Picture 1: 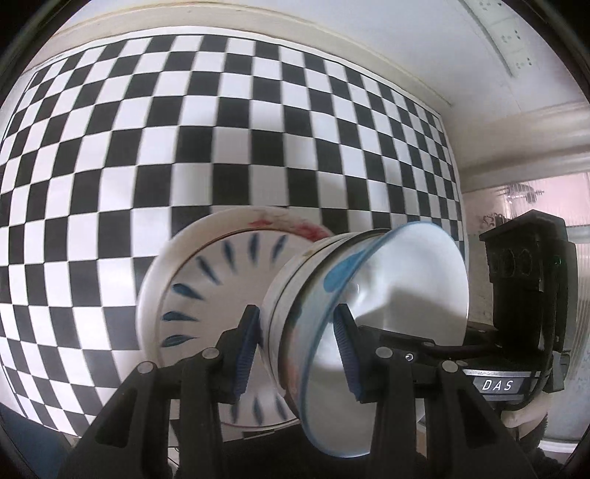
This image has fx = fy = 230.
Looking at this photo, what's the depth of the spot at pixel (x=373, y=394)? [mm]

62 millimeters

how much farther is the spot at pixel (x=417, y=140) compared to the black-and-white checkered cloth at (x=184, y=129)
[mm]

163 millimeters

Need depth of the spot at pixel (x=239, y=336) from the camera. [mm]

87 millimeters

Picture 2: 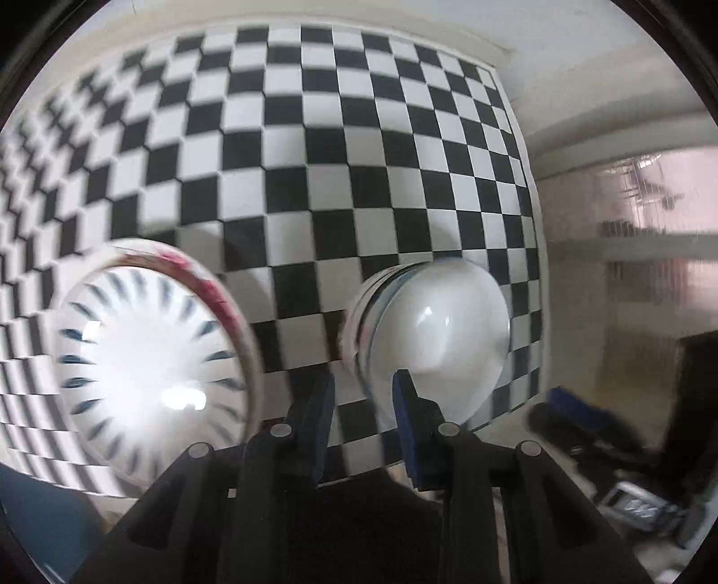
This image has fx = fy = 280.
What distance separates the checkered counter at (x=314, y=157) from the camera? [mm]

221 millimeters

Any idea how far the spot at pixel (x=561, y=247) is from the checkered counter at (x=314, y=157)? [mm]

496 millimeters

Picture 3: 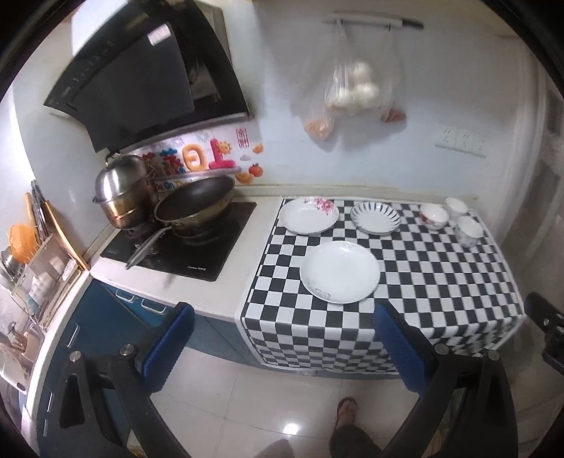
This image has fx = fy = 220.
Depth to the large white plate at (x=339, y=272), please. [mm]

598 millimeters

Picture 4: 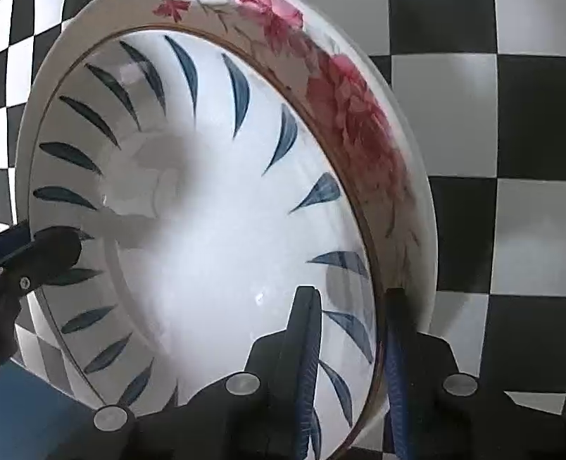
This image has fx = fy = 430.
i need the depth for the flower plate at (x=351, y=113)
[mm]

107 millimeters

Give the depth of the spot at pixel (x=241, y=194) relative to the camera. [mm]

156 millimeters

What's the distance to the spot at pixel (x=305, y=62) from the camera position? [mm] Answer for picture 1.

246 millimeters

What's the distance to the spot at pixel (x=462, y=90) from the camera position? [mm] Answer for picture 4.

136 millimeters

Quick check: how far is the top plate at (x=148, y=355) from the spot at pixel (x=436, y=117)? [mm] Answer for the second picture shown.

385 millimeters

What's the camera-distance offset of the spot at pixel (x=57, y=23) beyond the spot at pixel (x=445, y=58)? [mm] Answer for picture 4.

87 millimeters

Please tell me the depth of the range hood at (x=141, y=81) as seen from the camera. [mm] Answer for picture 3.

444 millimeters

